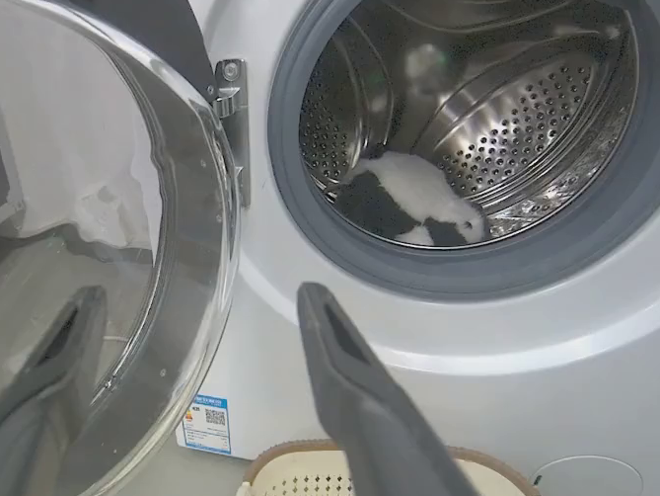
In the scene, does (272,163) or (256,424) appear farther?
(256,424)

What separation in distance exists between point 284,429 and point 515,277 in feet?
1.07

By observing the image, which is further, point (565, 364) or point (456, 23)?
point (456, 23)

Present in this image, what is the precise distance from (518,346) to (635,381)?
0.11 meters

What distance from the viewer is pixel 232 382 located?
58.9 centimetres

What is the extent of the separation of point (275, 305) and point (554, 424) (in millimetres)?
321

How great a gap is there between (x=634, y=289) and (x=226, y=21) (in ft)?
1.44

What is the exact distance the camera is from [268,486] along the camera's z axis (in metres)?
0.53

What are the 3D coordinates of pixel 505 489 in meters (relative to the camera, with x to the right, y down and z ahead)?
(0.180, 0.252, 0.542)

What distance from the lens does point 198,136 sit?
27.1 centimetres

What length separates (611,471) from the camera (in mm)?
594

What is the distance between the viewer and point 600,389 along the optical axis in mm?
540

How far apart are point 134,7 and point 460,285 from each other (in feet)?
1.27

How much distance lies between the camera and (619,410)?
551 millimetres

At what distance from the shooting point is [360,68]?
2.579ft

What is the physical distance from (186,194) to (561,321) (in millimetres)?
401

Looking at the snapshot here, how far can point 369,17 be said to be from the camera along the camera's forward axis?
750 mm

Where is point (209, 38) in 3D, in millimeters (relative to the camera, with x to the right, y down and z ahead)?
(-104, -185, 417)

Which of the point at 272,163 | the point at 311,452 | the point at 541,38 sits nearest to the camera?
the point at 272,163

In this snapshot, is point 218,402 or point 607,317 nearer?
point 607,317

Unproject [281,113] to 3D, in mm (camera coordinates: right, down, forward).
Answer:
(-45, -123, 449)

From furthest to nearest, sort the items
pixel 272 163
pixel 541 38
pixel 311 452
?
1. pixel 541 38
2. pixel 311 452
3. pixel 272 163

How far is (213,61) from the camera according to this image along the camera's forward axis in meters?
0.43
